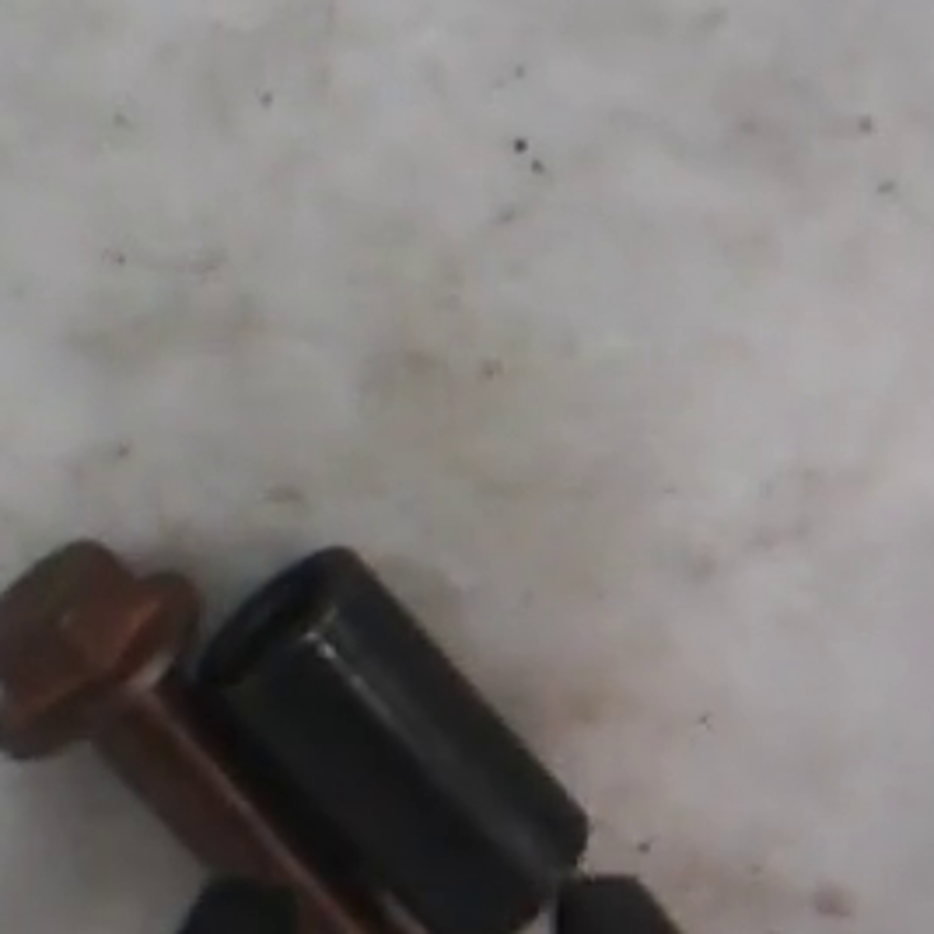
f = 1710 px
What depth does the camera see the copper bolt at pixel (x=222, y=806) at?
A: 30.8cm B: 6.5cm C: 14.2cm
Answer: C
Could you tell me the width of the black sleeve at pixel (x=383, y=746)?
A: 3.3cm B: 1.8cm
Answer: B
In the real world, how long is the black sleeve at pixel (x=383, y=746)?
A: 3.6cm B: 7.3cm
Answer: A
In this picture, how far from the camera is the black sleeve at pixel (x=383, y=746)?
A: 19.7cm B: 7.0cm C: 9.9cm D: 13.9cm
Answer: D
